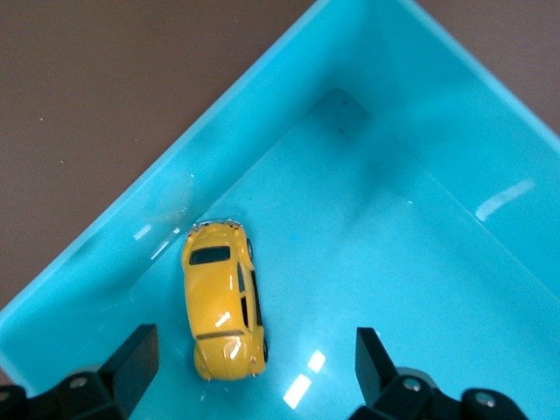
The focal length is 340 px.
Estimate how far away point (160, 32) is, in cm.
25.4
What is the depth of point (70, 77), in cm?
25.6
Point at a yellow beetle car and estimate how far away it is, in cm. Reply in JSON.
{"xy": [223, 302], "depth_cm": 20.4}
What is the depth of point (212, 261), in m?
0.21
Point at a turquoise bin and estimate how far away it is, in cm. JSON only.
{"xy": [262, 115], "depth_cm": 18.8}
